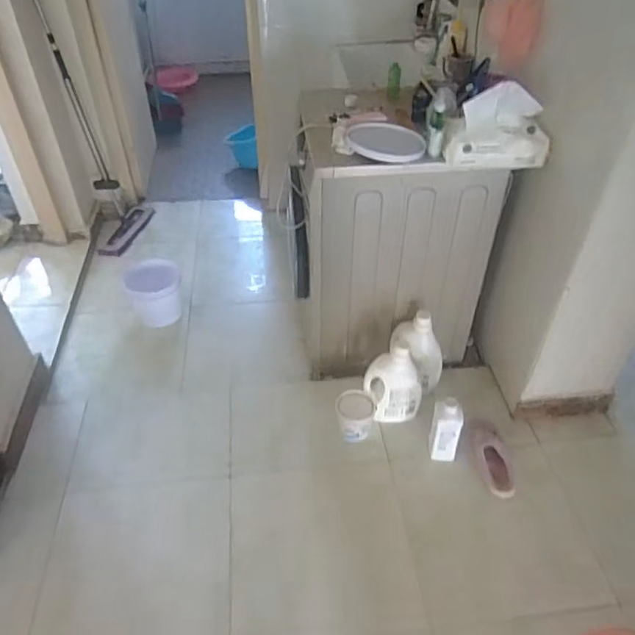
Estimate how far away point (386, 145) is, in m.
1.52
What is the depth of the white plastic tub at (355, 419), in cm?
172.8
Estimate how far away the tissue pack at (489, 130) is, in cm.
139.7
